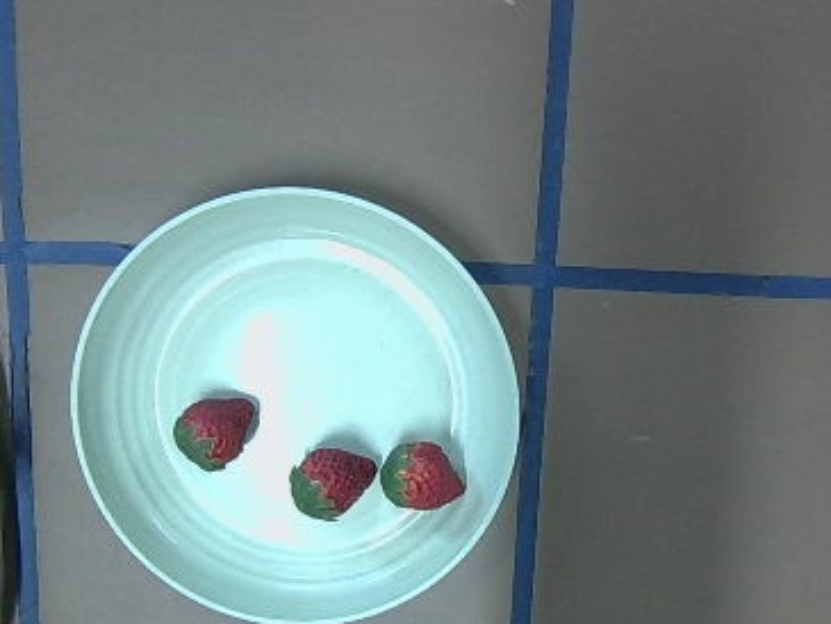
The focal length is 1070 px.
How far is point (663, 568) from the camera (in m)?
0.511
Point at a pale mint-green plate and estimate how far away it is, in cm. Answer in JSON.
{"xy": [303, 301], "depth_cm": 47.8}
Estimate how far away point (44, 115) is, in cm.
46.6
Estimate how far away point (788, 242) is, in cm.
47.7
